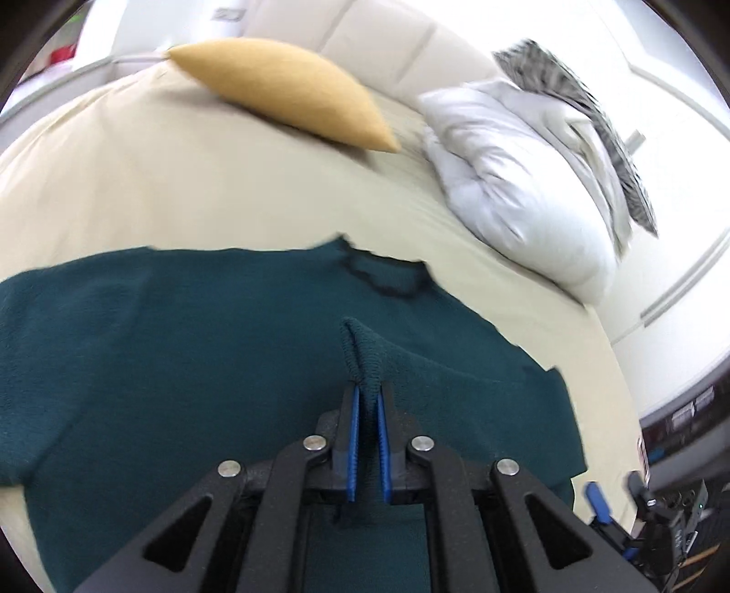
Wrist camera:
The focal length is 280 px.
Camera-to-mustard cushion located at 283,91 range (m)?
approximately 0.312 meters
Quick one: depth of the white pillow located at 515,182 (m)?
approximately 0.378 meters
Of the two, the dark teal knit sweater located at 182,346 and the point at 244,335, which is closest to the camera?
the dark teal knit sweater located at 182,346
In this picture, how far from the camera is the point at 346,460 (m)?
approximately 0.073 meters
